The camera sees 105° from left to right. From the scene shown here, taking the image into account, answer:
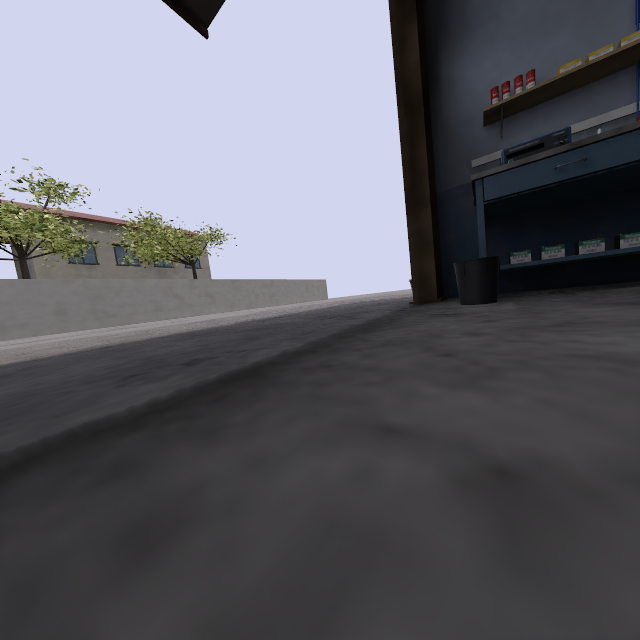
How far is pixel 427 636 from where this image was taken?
0.10m

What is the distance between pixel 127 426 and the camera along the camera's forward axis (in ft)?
1.11

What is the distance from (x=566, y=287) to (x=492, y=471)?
8.535 feet

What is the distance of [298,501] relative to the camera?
0.18 meters

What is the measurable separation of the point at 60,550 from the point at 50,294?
12.25 meters

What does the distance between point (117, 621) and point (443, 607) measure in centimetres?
15.7

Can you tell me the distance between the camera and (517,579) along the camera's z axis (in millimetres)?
117

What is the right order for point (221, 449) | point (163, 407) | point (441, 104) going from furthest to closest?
point (441, 104)
point (163, 407)
point (221, 449)

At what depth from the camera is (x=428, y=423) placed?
0.26 meters

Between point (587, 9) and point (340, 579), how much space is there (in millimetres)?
3386

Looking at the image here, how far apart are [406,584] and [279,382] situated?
351mm

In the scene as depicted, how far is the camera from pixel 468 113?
84.63 inches

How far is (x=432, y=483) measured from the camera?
0.18 metres

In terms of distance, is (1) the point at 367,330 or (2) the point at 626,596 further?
(1) the point at 367,330

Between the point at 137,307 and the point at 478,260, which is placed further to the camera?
the point at 137,307

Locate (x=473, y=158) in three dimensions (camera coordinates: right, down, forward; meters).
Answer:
(1.380, -1.452, 2.174)

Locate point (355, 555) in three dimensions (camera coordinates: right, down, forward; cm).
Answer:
(2.0, 13.3, 13.6)

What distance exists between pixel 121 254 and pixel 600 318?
22.87 meters

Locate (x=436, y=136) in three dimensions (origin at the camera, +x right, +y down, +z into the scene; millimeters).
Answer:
(1111, -1749, 2305)

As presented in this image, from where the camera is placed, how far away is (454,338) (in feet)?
2.10

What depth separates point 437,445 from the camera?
0.726ft

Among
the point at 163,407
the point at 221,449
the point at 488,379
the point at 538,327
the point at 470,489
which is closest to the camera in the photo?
the point at 470,489

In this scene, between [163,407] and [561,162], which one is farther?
[561,162]
